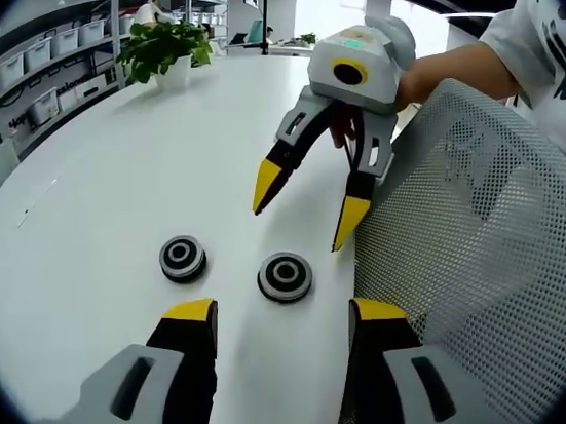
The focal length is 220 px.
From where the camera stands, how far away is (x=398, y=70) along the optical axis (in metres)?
0.126

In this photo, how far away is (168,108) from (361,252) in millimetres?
577

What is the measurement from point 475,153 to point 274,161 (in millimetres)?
186

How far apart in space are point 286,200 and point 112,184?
0.887 ft

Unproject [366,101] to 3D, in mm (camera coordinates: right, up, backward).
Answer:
(68, 91, -152)

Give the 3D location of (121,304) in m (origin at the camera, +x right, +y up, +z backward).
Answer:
(-0.148, -0.086, -0.145)

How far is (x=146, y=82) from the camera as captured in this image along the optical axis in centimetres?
55.1

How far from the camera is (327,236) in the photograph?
0.215 meters

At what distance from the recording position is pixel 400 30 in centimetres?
10.0

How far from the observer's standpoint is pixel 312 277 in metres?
0.182

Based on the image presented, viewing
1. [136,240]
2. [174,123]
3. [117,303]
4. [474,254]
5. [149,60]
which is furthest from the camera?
[149,60]

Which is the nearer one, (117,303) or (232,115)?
(117,303)

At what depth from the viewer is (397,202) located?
21.5cm

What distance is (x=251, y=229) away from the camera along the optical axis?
8.54 inches

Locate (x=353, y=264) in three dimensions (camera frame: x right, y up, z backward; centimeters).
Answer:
(6.6, -5.0, -19.3)

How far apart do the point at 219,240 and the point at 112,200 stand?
0.183m

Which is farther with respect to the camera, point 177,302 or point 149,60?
point 149,60

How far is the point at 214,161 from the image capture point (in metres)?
0.299

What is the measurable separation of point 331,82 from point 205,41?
74.3 cm

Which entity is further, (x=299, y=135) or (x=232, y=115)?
(x=232, y=115)

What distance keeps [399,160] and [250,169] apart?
19.0 cm

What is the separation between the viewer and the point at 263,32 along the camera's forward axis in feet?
4.718

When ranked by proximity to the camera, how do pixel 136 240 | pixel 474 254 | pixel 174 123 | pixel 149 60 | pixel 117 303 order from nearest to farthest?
1. pixel 474 254
2. pixel 117 303
3. pixel 136 240
4. pixel 174 123
5. pixel 149 60
